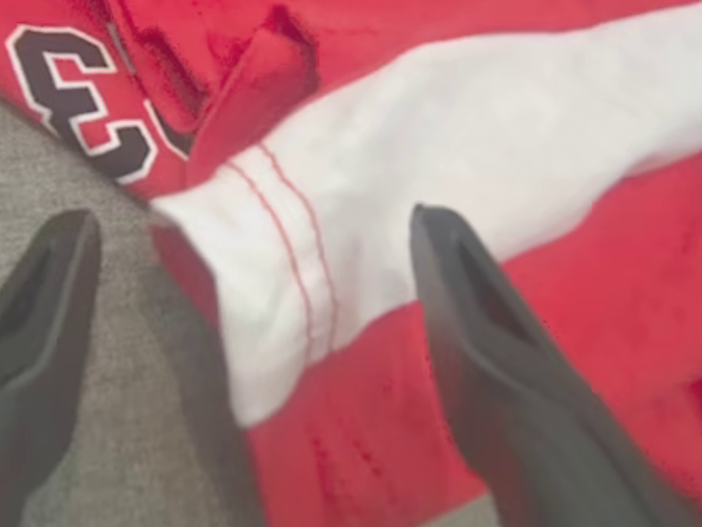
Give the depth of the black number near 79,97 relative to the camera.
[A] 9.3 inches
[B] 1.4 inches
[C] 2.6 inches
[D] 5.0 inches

[D] 5.0 inches

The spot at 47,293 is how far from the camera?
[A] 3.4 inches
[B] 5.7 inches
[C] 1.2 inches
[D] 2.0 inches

[A] 3.4 inches

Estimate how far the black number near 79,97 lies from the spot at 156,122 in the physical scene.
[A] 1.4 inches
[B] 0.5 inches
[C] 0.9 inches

[B] 0.5 inches

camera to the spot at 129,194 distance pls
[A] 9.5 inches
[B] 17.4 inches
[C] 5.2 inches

[C] 5.2 inches

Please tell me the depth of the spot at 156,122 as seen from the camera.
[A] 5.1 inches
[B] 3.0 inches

[A] 5.1 inches

